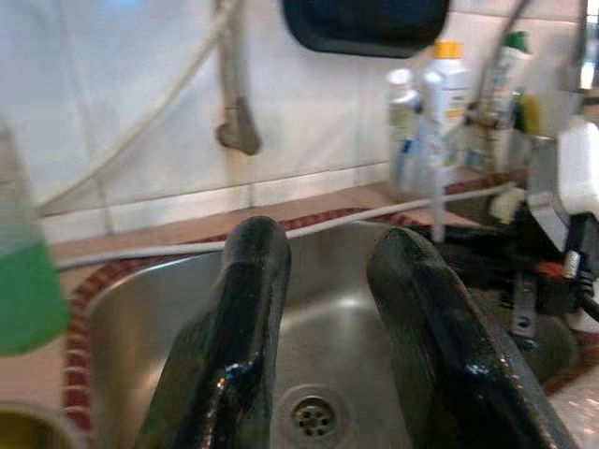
I want the one farther from the camera, the spot at pixel 477,90 or the spot at pixel 156,280. -> spot at pixel 477,90
How far away from the viewer does the spot at pixel 313,435 sit? Report lengths in m. -> 0.41
Taking the spot at pixel 2,279 as the reference, how far behind it is the spot at pixel 95,341 in depth? Report lengths in m. -> 0.06
